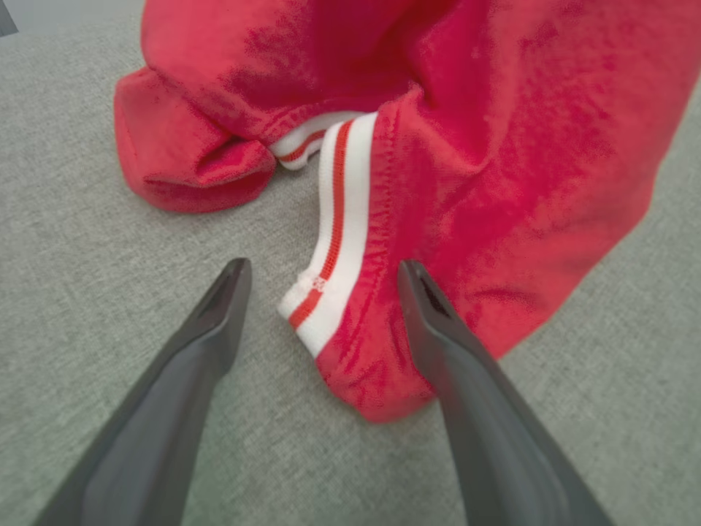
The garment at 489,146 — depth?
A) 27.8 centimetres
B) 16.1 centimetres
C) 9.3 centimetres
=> C
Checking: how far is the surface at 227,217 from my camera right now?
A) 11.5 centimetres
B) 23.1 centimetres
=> A
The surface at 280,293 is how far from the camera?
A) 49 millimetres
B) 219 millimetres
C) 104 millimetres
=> C
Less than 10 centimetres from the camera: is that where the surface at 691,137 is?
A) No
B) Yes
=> A
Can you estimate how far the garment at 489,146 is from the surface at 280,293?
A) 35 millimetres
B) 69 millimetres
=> B
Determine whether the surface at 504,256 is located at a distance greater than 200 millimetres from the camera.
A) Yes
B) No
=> B
